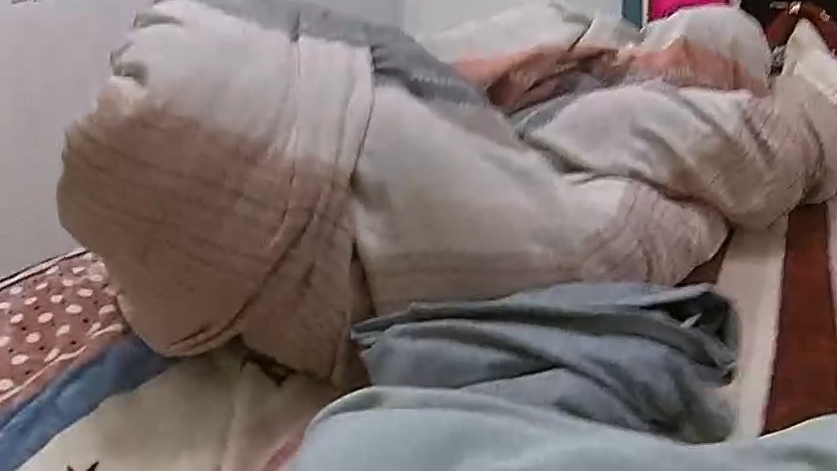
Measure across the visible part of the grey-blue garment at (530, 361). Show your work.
Real size ≈ 25.7 cm
Edges: (362, 360), (734, 364)
Apparent size = √((734 - 362)² + (364 - 360)²) = 372 px
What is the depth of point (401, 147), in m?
0.437
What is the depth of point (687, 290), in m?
0.396
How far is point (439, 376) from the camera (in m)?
0.386
